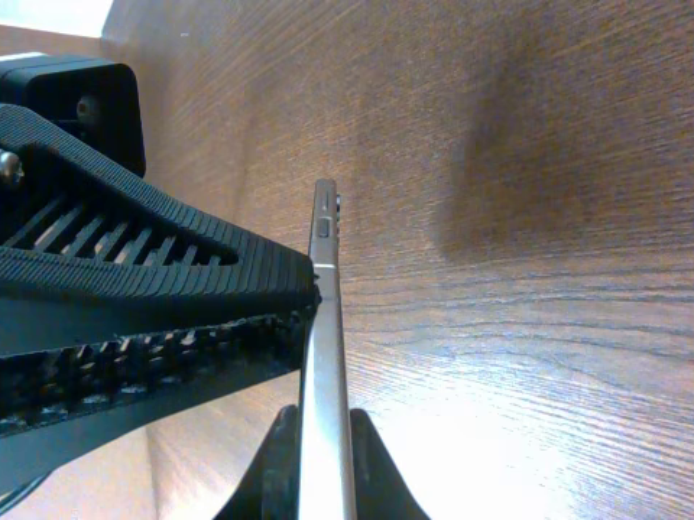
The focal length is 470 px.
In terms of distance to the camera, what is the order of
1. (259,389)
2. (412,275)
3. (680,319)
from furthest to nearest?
(259,389) → (412,275) → (680,319)

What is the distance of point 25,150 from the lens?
0.09 m

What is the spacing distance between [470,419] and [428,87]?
143mm

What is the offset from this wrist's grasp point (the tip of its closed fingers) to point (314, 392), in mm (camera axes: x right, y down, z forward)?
(-2, -13, -17)

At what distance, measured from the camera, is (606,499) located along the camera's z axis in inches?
6.19

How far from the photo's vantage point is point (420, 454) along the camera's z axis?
0.23 meters

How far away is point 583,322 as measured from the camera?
0.518 feet

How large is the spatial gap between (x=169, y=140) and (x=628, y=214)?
0.47 m

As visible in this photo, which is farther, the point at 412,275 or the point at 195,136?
the point at 195,136

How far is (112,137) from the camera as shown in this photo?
0.16m

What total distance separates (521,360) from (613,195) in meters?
0.07

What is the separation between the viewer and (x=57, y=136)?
9.9 cm

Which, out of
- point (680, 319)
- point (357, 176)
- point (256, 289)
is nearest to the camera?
point (256, 289)

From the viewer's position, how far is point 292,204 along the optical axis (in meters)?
0.30

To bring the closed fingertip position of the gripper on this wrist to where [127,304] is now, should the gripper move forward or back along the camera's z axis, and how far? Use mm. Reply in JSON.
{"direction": "back", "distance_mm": 22}

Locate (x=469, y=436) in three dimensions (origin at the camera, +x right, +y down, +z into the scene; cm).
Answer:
(5.2, 7.6, 20.2)

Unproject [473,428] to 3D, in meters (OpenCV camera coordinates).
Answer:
(0.053, 0.071, 0.199)

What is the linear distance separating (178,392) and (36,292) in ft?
0.11

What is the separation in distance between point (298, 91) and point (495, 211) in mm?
159

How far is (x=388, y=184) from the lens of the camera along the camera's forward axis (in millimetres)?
229

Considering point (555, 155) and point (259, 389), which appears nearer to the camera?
point (555, 155)

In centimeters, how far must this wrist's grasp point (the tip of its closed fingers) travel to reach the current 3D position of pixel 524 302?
10.7

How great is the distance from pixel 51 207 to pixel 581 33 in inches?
6.22

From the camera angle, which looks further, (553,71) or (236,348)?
(553,71)

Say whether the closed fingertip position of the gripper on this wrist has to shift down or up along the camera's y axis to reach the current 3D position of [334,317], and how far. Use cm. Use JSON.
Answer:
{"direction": "up", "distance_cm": 2.3}

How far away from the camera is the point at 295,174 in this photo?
11.69 inches

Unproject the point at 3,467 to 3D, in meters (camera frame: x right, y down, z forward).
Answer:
(-0.060, 0.037, 0.080)
